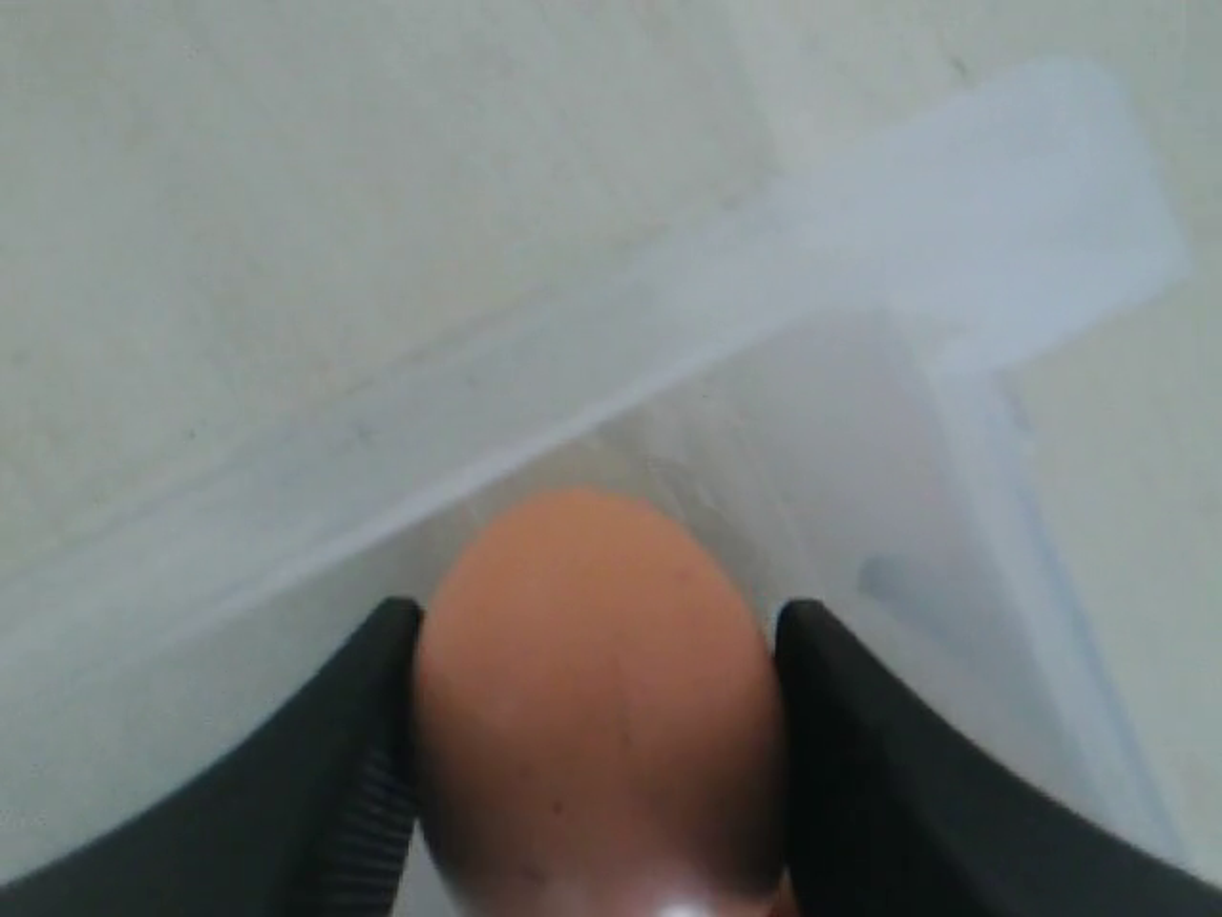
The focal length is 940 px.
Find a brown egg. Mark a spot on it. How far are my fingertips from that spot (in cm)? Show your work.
Where the fingertips would meet: pixel (604, 669), depth: about 12.0 cm
Brown egg: pixel (596, 696), depth: about 9.2 cm
Ahead = object depth - fingertip depth = 9.2 - 12.0 = -2.8 cm
Right of the fingertips: about -0.1 cm
Down from the fingertips: about -0.5 cm
Total distance = sqrt(ahead^2 + right^2 + down^2) = sqrt((-2.8)^2 + (-0.1)^2 + (-0.5)^2) = 2.8 cm
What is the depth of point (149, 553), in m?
0.131
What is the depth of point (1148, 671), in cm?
15.2
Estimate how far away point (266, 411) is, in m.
0.132
